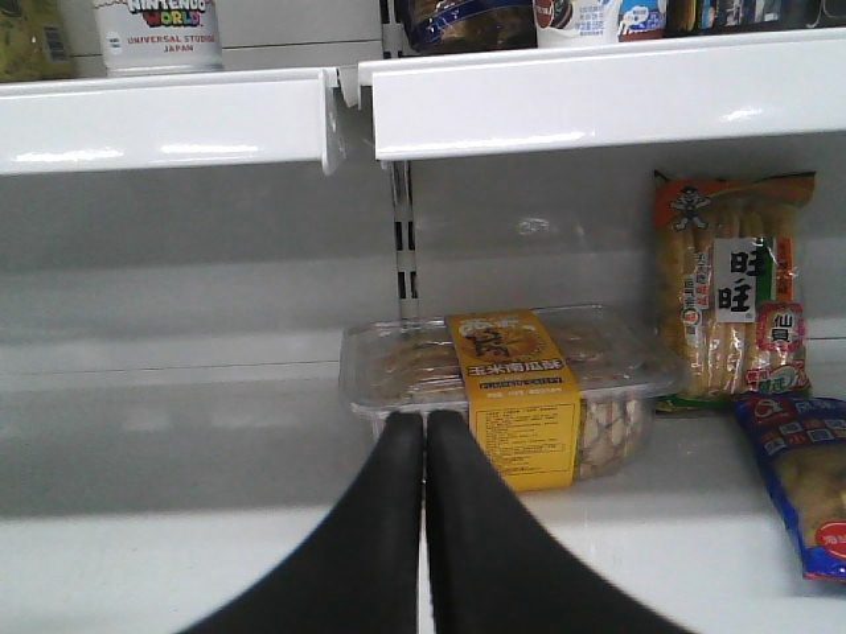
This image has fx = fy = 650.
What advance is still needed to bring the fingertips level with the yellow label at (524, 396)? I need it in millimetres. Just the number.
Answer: 270
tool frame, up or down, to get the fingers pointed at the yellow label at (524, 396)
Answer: down
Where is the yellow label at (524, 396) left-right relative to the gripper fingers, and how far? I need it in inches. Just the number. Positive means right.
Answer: 2.8
